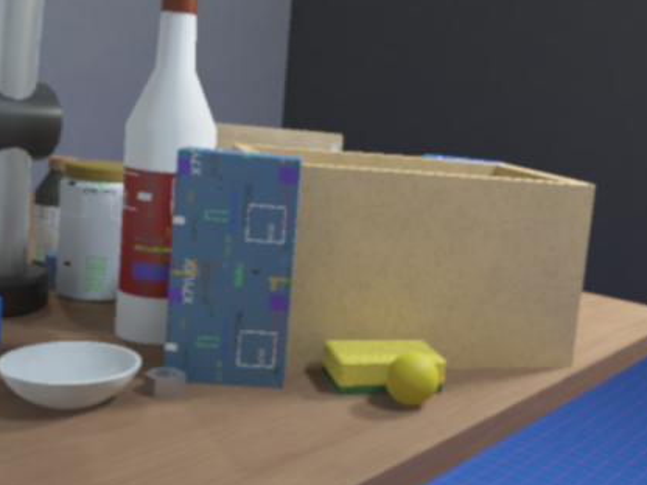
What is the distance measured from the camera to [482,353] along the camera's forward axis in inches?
29.38

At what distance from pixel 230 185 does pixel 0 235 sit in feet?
0.914

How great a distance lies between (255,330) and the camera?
0.656 m

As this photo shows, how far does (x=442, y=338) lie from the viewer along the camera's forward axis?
2.411 feet

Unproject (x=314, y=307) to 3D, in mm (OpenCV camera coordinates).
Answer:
(-6, 53, 704)

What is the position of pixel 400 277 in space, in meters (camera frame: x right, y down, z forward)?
(0.066, 0.030, 0.716)

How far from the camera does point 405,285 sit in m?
0.718

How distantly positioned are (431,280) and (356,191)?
0.338ft

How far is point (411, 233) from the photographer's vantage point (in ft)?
2.332

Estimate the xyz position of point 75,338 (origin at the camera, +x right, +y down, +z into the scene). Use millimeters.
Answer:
(-211, 82, 756)

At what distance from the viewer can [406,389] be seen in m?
0.626

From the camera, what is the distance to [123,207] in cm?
75.4

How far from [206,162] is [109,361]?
164 millimetres

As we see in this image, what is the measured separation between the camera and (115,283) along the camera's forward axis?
0.870 meters

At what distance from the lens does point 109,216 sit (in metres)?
0.853
